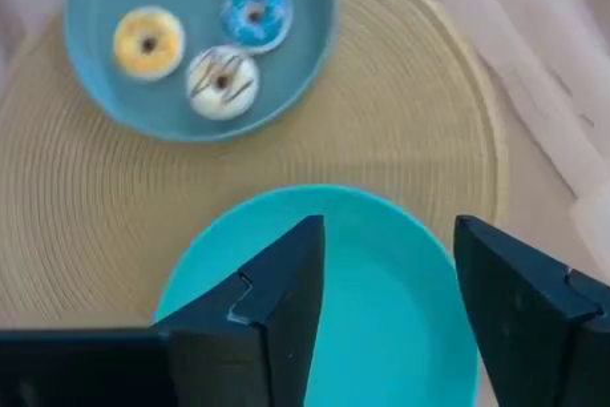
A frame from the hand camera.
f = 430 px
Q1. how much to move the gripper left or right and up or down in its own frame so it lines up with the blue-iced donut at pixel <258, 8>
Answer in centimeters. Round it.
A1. Left by 8 centimeters and up by 5 centimeters

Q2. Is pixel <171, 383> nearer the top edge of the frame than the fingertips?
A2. No

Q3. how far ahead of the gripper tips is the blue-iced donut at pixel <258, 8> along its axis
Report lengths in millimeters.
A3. 217 millimeters

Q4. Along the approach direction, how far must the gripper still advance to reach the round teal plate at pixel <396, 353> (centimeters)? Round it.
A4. 12 centimeters

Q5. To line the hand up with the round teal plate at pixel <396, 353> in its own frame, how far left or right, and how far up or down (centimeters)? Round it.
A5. Right by 1 centimeter / down by 16 centimeters

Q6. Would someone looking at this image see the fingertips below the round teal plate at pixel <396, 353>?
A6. No

